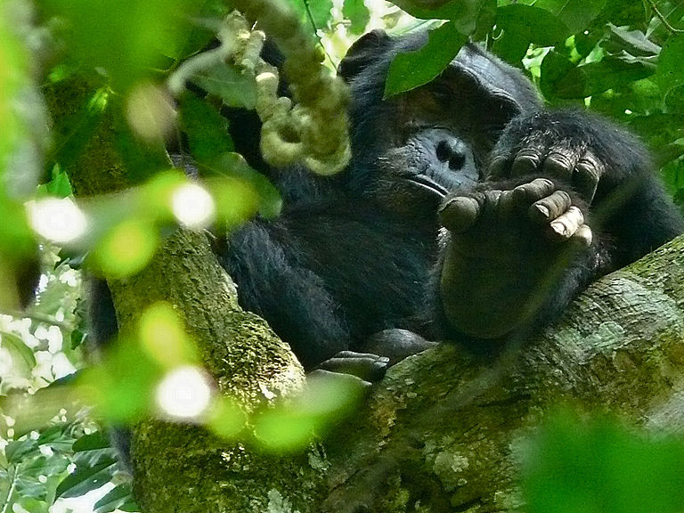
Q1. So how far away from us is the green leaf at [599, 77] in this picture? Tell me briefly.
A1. The distance from the camera to the green leaf at [599, 77] is 186.3 centimeters.

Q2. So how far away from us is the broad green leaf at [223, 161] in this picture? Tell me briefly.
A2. The distance from the camera to the broad green leaf at [223, 161] is 131.9 centimeters.

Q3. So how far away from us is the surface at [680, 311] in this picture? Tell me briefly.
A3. The distance from the camera to the surface at [680, 311] is 143.4 centimeters.

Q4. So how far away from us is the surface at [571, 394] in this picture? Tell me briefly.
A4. The distance from the camera to the surface at [571, 394] is 140.6 centimeters.

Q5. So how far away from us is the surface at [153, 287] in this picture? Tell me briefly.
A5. The distance from the camera to the surface at [153, 287] is 140.5 centimeters.

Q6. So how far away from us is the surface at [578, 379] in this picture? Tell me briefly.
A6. The distance from the camera to the surface at [578, 379] is 141.3 centimeters.

